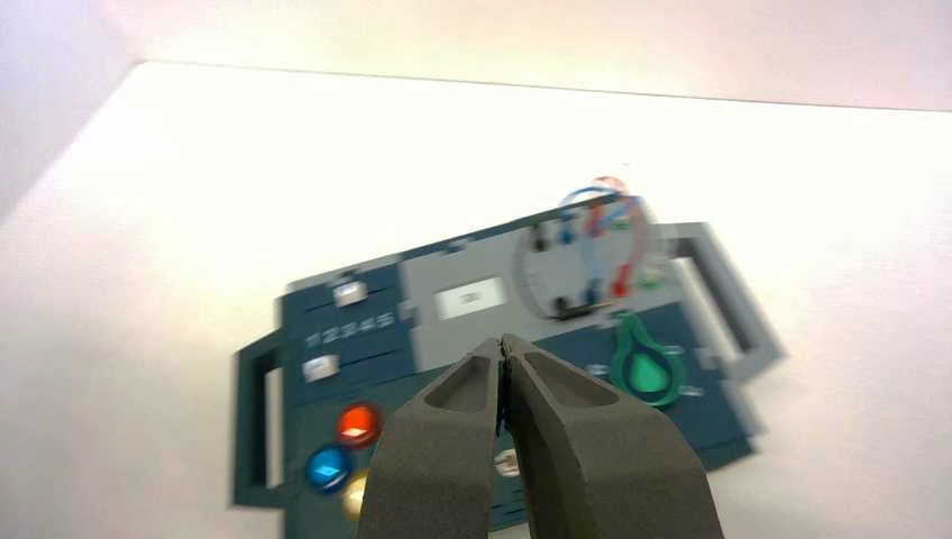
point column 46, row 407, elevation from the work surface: 0.0 centimeters.
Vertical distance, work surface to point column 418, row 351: 8.4 centimeters.
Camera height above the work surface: 41.8 centimeters.
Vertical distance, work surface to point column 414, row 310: 8.5 centimeters.
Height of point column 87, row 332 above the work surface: 0.0 centimeters.
